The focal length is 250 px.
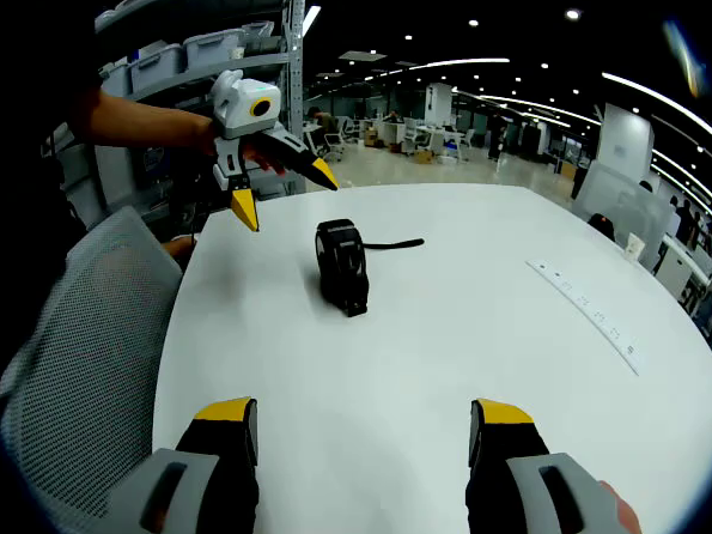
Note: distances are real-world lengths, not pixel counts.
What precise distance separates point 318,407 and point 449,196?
1.978ft

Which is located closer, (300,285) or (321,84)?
(300,285)

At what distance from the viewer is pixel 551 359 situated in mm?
216

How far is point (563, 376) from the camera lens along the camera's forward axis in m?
0.195

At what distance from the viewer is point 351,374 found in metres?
0.223

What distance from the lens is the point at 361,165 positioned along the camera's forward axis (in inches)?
148.13

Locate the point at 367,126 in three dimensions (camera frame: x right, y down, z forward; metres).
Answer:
(0.247, -3.198, 5.123)

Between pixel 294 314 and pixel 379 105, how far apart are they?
634.6 cm

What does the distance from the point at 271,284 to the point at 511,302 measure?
1.090 ft

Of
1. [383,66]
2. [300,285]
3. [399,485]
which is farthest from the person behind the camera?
[383,66]

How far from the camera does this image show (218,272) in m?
0.360

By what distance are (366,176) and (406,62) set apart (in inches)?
147.95

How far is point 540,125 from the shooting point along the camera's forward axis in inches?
162.63

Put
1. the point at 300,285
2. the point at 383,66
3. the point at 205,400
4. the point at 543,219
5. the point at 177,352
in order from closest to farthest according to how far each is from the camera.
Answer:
1. the point at 205,400
2. the point at 177,352
3. the point at 300,285
4. the point at 543,219
5. the point at 383,66

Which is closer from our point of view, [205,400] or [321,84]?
[205,400]

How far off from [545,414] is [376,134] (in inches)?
223.51

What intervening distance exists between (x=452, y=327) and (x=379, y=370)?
0.332 feet

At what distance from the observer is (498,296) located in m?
0.309

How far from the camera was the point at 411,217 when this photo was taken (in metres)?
0.508

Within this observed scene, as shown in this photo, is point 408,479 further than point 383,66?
No

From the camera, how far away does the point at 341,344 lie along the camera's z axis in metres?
0.253

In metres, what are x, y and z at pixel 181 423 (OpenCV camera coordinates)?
(-0.166, 0.143, 0.161)

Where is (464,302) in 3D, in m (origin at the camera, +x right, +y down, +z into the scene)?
(0.139, 0.045, 0.301)
